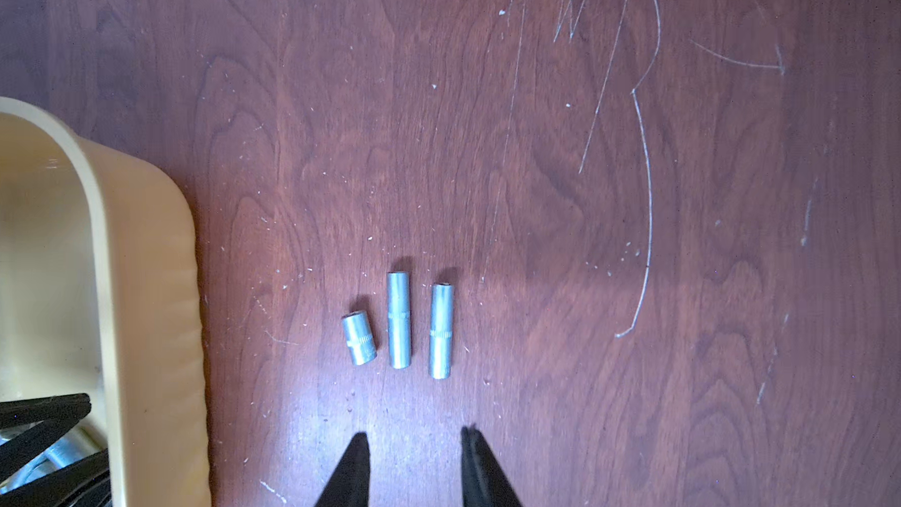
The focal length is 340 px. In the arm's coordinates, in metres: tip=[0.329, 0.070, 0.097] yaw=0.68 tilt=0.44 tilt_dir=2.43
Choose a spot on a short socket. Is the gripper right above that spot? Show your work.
Short socket: pixel (361, 343)
Where the gripper would land: (437, 362)
Error right in the picture ≈ -0.039 m
Error up in the picture ≈ 0.008 m
Picture right, in the arm's axes = (cos(yaw), sin(yaw)) = (cos(0.68), sin(0.68)) = (0.778, 0.629)
Picture up, in the arm's axes = (-sin(yaw), cos(yaw)) = (-0.629, 0.778)
Move = error right × picture right + error up × picture up = -0.039 × (0.778, 0.629) + 0.008 × (-0.629, 0.778) = (-0.035, -0.018) m
New position = tip + move = (0.329, 0.070) + (-0.035, -0.018) = (0.294, 0.052) m
Distance to move = √((-0.035)² + (-0.018)²) = 0.039 m
Lined up (within 0.02 m)? 0.039 ≥ 0.02, so no
